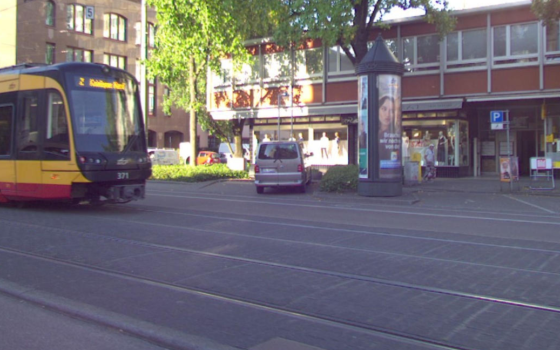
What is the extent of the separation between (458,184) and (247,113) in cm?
1437

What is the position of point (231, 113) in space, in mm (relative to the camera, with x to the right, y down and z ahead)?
(-3023, -3802, 34029)

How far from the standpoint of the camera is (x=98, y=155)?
11.2 metres

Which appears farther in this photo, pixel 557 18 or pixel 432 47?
pixel 432 47

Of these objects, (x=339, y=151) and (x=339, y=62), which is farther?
(x=339, y=151)

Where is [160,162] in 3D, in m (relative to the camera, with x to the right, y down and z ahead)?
(-2.65, -0.28, 12.06)

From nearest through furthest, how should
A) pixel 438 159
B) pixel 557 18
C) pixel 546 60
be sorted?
pixel 557 18 < pixel 546 60 < pixel 438 159

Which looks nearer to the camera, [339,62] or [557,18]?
[557,18]

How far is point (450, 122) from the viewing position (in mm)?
29833

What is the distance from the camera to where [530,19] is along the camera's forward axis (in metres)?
23.4

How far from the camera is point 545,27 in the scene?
76.3 ft

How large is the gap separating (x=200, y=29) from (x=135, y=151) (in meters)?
20.3

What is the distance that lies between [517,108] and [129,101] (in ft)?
76.1

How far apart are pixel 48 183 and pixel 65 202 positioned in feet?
2.11

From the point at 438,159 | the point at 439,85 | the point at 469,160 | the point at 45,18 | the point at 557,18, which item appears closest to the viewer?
the point at 557,18

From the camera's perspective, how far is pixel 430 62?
3218 centimetres

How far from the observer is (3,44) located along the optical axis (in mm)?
42218

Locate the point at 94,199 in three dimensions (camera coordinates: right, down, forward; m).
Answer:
(-3.85, 0.47, 11.41)

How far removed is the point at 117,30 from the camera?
50.8m

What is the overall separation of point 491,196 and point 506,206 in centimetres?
294

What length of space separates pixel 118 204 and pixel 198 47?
17154 mm

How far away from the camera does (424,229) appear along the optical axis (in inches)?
417

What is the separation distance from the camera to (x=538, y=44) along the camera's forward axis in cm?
2342
